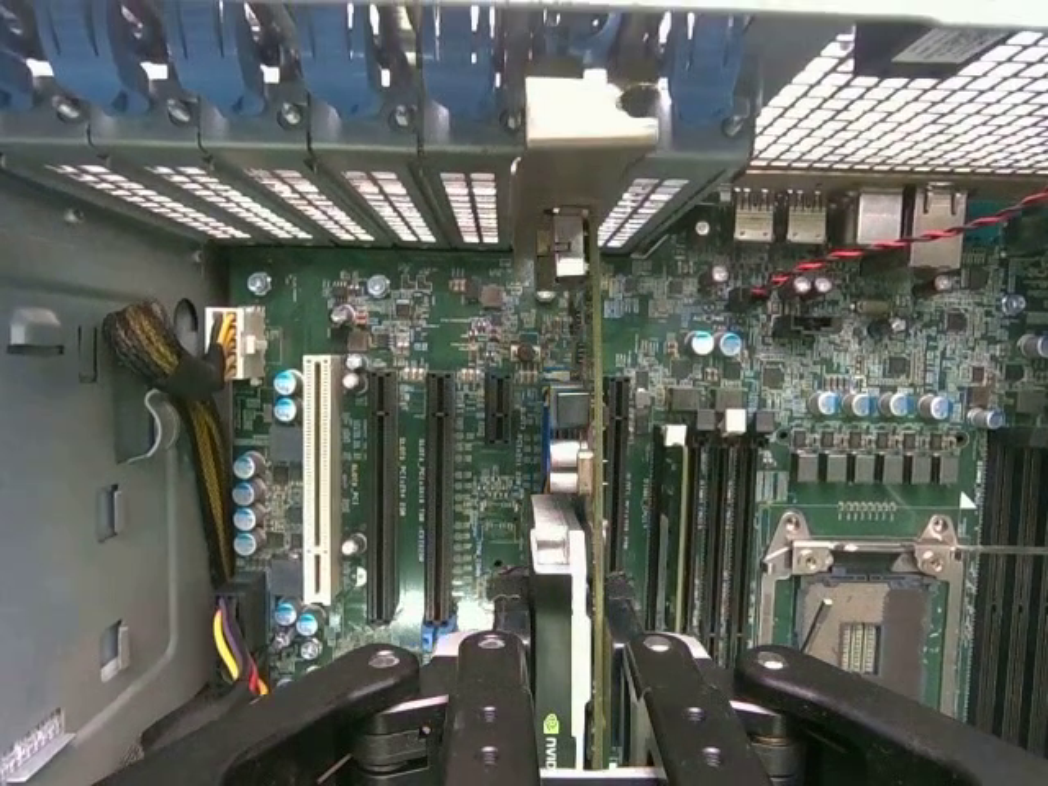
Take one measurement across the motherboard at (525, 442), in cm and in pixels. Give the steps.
Real size ≈ 27.6 cm
Endpoints: (235, 427), (986, 466)
Size in the image = √((986 − 235)² + (466 − 427)²) = 752 px
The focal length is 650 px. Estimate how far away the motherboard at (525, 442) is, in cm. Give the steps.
Depth = focal length × real size ÷ size in the image = 650 × 27.6 ÷ 752 = 23.9 cm
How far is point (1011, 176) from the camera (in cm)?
19.5
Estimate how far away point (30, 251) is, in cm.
14.1
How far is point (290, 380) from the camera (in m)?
0.221
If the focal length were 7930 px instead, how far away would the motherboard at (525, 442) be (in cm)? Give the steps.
Depth = focal length × real size ÷ size in the image = 7930 × 27.6 ÷ 752 = 291.0 cm
